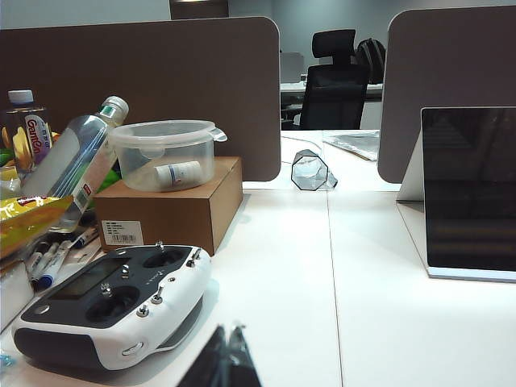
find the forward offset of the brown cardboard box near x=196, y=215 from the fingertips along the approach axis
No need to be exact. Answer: 38 cm
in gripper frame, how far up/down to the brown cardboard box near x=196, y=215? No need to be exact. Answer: down: 20 cm
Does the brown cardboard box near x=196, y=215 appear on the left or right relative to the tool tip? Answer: left
